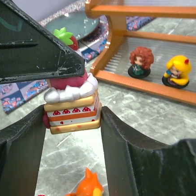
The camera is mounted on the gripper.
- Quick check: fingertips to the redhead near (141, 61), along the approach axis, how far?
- 17.8 cm.
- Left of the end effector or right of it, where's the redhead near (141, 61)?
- Right.
